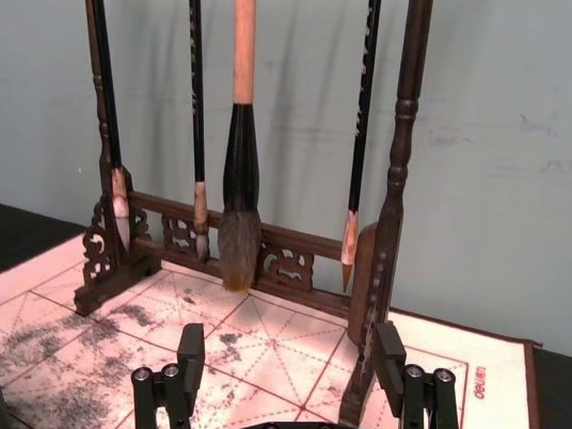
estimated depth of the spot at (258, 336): 361 millimetres
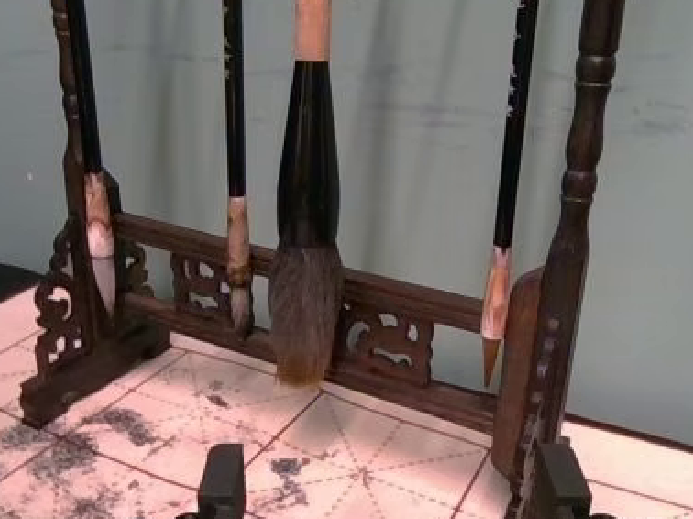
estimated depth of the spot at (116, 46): 470 millimetres
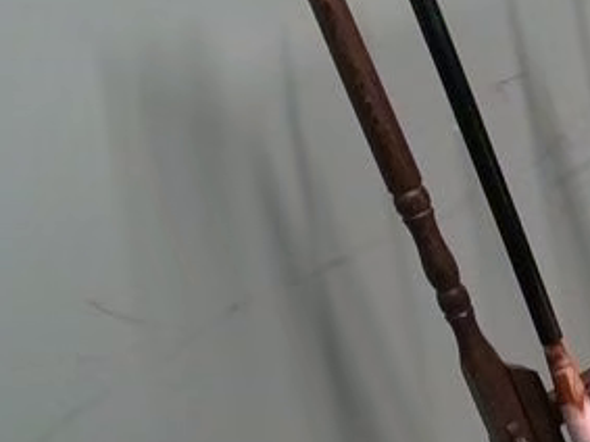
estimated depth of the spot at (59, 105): 360 millimetres
